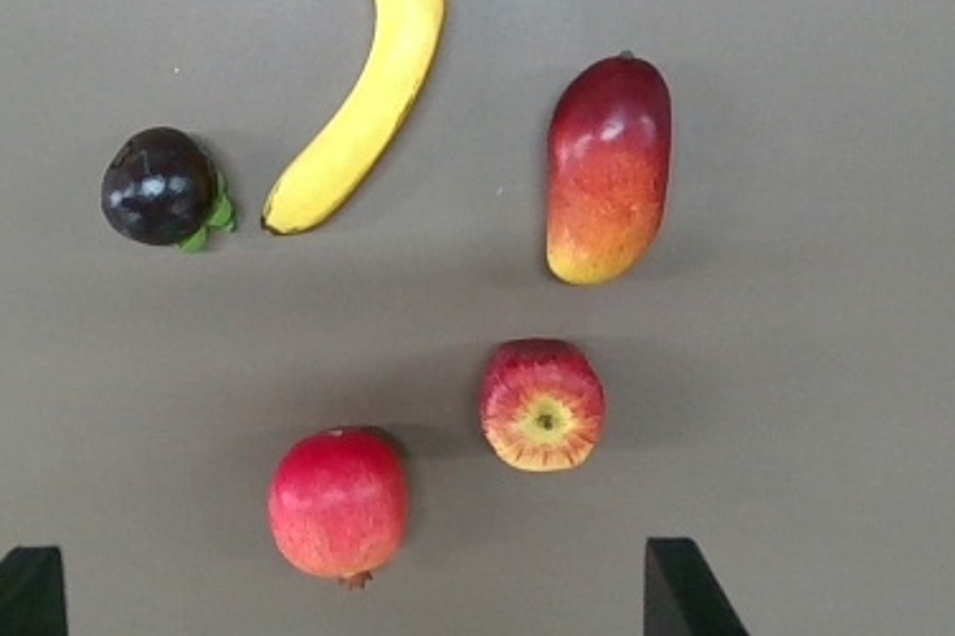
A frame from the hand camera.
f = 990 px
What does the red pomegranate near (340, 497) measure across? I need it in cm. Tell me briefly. The span of the red pomegranate near (340, 497) from edge to edge is 7.3 cm.
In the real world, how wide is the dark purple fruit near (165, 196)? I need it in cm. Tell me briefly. The real-world width of the dark purple fruit near (165, 196) is close to 6.3 cm.
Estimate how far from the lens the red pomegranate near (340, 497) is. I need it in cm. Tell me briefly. In this image, the depth of the red pomegranate near (340, 497) is roughly 51.4 cm.
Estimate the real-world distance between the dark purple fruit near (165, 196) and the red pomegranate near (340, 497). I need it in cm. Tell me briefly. From the dark purple fruit near (165, 196) to the red pomegranate near (340, 497) it is 18.2 cm.
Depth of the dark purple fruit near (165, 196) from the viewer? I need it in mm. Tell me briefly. From the viewpoint of this photo, the dark purple fruit near (165, 196) is 503 mm away.
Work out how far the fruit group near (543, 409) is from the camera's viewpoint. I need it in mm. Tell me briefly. The distance between the lens and the fruit group near (543, 409) is 511 mm.
